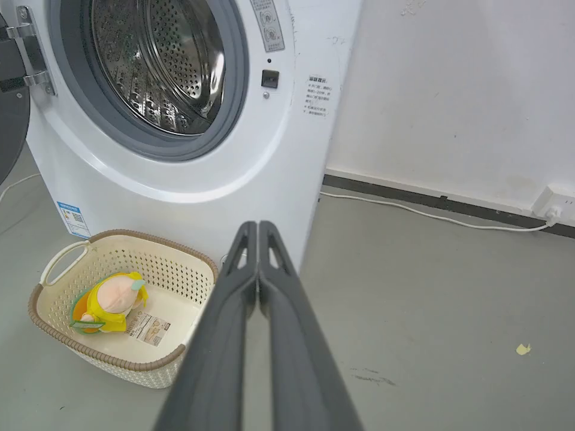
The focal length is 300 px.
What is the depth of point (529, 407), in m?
0.515
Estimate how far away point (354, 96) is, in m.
0.855
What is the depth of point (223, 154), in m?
0.491
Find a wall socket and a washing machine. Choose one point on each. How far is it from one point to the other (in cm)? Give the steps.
Wall socket: at (562, 198), depth: about 79.1 cm
Washing machine: at (165, 97), depth: about 52.9 cm
Gap across the image: about 104.4 cm
Depth gap = 79.1 - 52.9 = 26.2 cm
Straight-line distance = sqrt(gap across the image^2 + depth gap^2) = sqrt(104.4^2 + 26.2^2) = 107.6 cm
